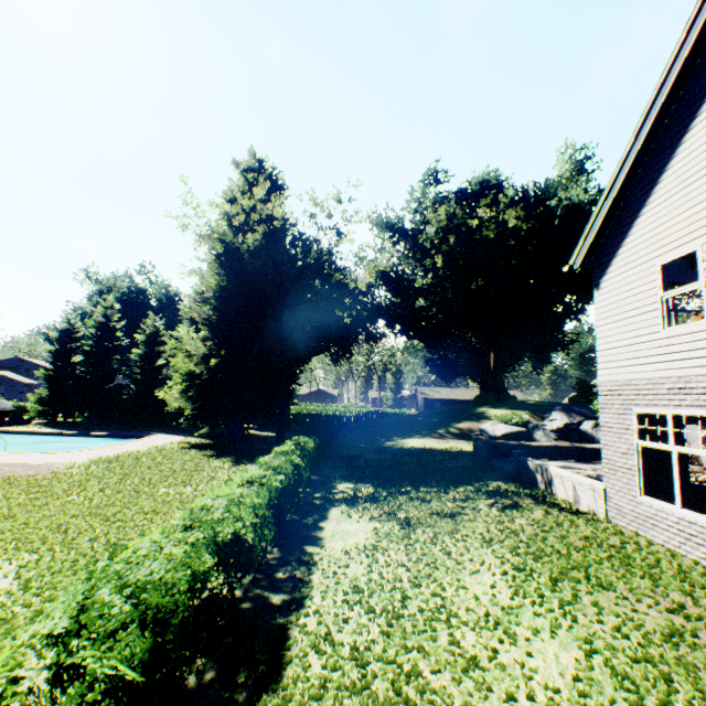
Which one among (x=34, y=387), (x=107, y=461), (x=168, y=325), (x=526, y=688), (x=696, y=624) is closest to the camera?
(x=526, y=688)

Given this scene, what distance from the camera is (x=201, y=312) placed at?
27.4 meters

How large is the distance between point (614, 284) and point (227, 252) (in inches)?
951

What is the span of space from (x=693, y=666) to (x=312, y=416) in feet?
123

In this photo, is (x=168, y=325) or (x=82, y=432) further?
(x=168, y=325)

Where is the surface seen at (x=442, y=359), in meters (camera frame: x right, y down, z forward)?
(15.53, 1.05, 60.97)

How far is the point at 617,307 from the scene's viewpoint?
29.4 ft

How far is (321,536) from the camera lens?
30.8 feet

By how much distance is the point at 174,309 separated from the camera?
60.2 metres

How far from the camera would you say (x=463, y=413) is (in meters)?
36.6

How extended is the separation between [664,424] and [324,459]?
16709 mm

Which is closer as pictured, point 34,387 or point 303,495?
point 303,495

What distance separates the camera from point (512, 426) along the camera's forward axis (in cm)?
2989

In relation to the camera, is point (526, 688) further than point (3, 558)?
No

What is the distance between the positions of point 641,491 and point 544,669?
566 centimetres

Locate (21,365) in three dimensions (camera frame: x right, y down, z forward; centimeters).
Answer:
(-7477, 286, 7962)

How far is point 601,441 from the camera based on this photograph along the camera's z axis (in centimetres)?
933

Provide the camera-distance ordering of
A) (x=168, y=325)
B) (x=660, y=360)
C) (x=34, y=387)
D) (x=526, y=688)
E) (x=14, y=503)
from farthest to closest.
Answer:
1. (x=34, y=387)
2. (x=168, y=325)
3. (x=14, y=503)
4. (x=660, y=360)
5. (x=526, y=688)

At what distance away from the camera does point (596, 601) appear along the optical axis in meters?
5.32

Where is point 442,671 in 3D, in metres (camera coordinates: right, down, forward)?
(1.14, 4.05, 4.49)

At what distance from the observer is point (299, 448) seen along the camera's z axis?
568 inches

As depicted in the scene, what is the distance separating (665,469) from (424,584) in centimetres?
728

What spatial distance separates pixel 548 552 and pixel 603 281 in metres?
6.97
